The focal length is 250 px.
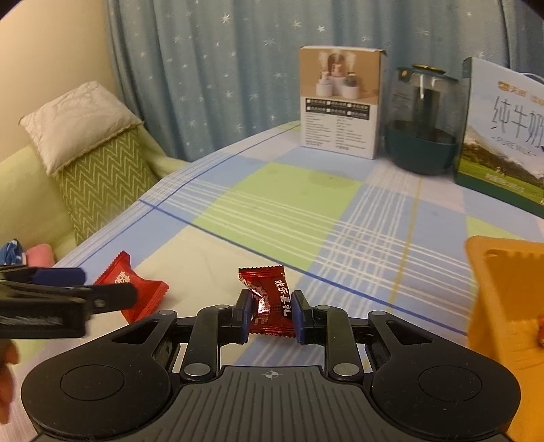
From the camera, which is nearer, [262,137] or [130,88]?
[262,137]

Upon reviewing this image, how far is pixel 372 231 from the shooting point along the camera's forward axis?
244 mm

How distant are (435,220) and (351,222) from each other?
10.5cm

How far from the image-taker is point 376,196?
0.963 ft

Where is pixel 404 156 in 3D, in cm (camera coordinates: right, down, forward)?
(20.1, -12.0, 33.5)

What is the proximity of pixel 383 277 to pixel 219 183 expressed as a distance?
9.79 inches

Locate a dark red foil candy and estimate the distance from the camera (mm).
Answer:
[268, 302], 139 mm

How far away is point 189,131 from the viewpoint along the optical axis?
0.94m

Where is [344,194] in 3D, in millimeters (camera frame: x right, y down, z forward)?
(89, -50, 300)

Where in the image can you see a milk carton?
[503,132]

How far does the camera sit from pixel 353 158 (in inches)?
15.25

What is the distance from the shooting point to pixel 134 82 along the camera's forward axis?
927mm

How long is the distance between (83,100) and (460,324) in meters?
1.22

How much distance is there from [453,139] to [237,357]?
39.5cm

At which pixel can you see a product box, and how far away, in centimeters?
(341, 102), 35.3 centimeters

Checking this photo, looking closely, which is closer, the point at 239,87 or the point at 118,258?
the point at 118,258

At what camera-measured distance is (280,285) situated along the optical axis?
0.15 metres

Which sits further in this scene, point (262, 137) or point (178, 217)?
point (262, 137)

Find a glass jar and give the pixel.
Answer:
(423,125)

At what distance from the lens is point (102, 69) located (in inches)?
35.05

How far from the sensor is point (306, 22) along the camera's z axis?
0.46m
